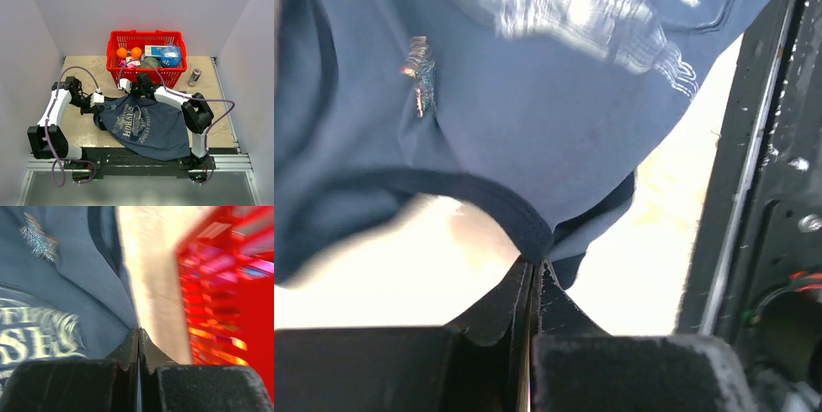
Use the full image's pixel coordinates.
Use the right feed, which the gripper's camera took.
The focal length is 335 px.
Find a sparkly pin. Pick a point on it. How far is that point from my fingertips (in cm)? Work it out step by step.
Where the fingertips would meet: at (535, 264), depth ≈ 14.8 cm
Sparkly pin: at (420, 74), depth ≈ 22.2 cm
Ahead = object depth - fingertip depth = 22.2 - 14.8 = 7.4 cm
Right of the fingertips ≈ -8.2 cm
Down from the fingertips ≈ -11.4 cm
Total distance = √(ahead² + right² + down²) = √(7.4² + (-8.2)² + (-11.4)²) = 15.9 cm
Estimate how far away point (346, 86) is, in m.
0.216
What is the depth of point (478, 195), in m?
0.239
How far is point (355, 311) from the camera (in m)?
0.257
